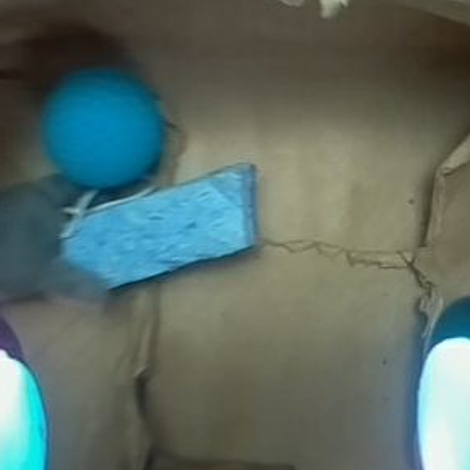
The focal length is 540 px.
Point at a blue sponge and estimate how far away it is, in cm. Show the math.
Position in the image: (134, 241)
Opposite edges: (153, 193), (177, 268)
Apparent span = sqrt((177 - 153)^2 + (268 - 193)^2) = 79 px
Real span ≈ 2.6 cm
Depth = focal length * real span / apparent span = 540 * 2.6 / 79 = 17.8 cm
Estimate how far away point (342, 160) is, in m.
0.211
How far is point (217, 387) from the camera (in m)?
0.199
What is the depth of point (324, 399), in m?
0.201
